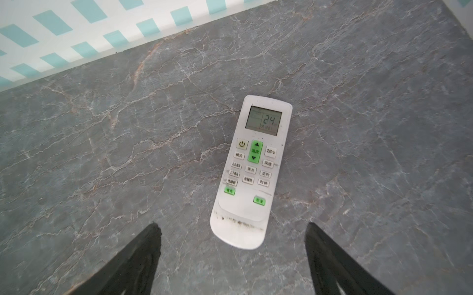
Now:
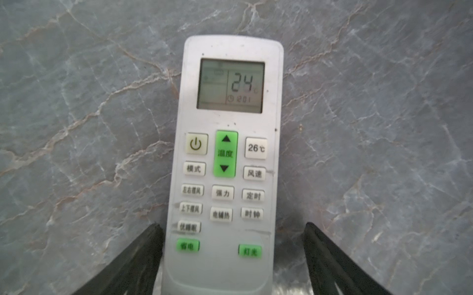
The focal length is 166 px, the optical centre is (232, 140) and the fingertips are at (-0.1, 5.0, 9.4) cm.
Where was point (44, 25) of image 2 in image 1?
[176, 83]
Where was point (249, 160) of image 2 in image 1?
[266, 157]
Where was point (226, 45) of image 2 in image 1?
[264, 101]
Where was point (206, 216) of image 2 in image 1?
[241, 179]
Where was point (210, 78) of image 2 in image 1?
[253, 115]
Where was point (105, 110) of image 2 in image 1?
[199, 125]
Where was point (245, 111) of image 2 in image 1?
[268, 133]
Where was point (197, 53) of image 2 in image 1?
[249, 103]
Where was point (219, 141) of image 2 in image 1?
[253, 145]
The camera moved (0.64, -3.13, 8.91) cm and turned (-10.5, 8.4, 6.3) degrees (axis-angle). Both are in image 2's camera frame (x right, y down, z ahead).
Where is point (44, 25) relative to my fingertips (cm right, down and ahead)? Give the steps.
Same point in image 1: (176, 83)
Lens distortion: small
Corrected for the turn = (176, 83) rotated by (10.5, -8.4, -6.3) degrees = (132, 50)
Shift in x = 132 − 44 = 88 px
Pixels from centre = 132 − 232 = -100 px
Depth = (focal length × move right − pixels from centre × move ahead) ÷ shift = (166 × 0.64 − (-100) × 8.91) ÷ 88 = (106.24 − (-891)) ÷ 88 = 997.24 ÷ 88 = 11.3 cm
Right of the camera ≈ -12.9 cm
Down from the camera ≈ -7.4 cm
Offset = (right, down, depth) − fingertips = (-12.9, -7.4, 11.3) − (-0.1, 5.0, 9.4) = (-12.8, -12.4, 1.9) cm
Would closing now pinch that exact spot? no
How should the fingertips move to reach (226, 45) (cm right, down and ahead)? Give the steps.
Same point in image 1: (264, 101)
Lens distortion: small, but non-square pixels can throw off triangulation
Estimated depth ≈ 9.1 cm
Right of the camera ≈ -0.3 cm
Down from the camera ≈ -4.9 cm
Offset = (right, down, depth) − fingertips = (-0.3, -4.9, 9.1) − (-0.1, 5.0, 9.4) = (-0.2, -9.9, -0.3) cm
Would closing now pinch that exact spot? no
